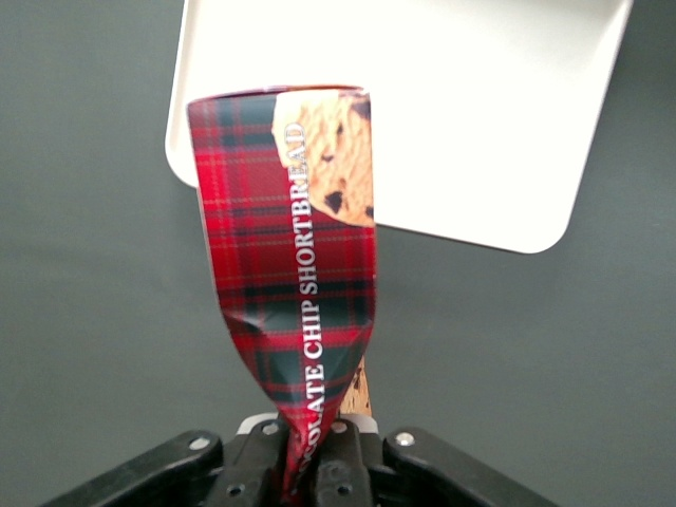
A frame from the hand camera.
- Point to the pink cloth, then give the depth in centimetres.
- This photo doesn't show any pink cloth.
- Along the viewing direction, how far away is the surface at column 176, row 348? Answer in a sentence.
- I'd say 39.7 centimeters.
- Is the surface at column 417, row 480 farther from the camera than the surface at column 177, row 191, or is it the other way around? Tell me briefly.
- the surface at column 177, row 191
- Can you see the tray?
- Yes.
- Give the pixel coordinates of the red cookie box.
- column 290, row 275
